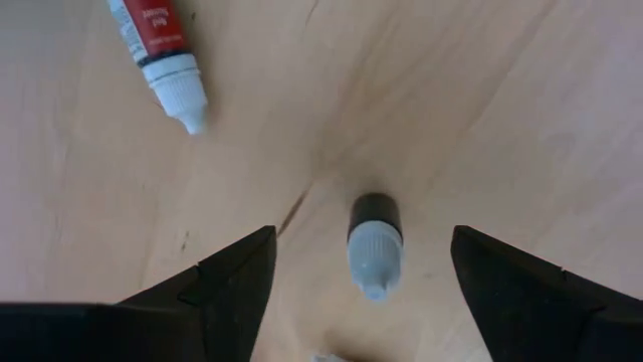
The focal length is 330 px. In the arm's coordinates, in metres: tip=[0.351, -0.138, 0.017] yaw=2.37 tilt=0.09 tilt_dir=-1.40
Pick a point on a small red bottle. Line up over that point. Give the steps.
Small red bottle: at (156, 41)
Spot straight below the gripper: (354, 241)
Gap right in the picture ~ -0.063 m
Gap up in the picture ~ 0.063 m
Picture right, in the arm's axes = (cos(yaw), sin(yaw)) = (cos(2.37), sin(2.37)) = (-0.717, 0.697)
Picture up, in the arm's axes = (-sin(yaw), cos(yaw)) = (-0.697, -0.717)
Move = gap right * picture right + gap up * picture up = -0.063 * (-0.717, 0.697) + 0.063 * (-0.697, -0.717) = (0.001, -0.089) m
Goal = tip + move = (0.351, -0.138) + (0.001, -0.089) = (0.352, -0.227) m
Length of the move = sqrt(0.001**2 + (-0.089)**2) = 0.089 m
Lined up to begin with (within 0.02 m)? 0.089 >= 0.02, so no
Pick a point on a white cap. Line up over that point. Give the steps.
White cap: at (374, 244)
Spot straight below the gripper: (354, 241)
Gap right in the picture ~ 0.006 m
Gap up in the picture ~ 0.004 m
Picture right, in the arm's axes = (cos(yaw), sin(yaw)) = (cos(2.37), sin(2.37)) = (-0.717, 0.697)
Picture up, in the arm's axes = (-sin(yaw), cos(yaw)) = (-0.697, -0.717)
Move = gap right * picture right + gap up * picture up = 0.006 * (-0.717, 0.697) + 0.004 * (-0.697, -0.717) = (-0.007, 0.001) m
Goal = tip + move = (0.351, -0.138) + (-0.007, 0.001) = (0.344, -0.137) m
Length of the move = sqrt((-0.007)**2 + 0.001**2) = 0.007 m
Lined up to begin with (within 0.02 m)? 0.007 < 0.02, so yes
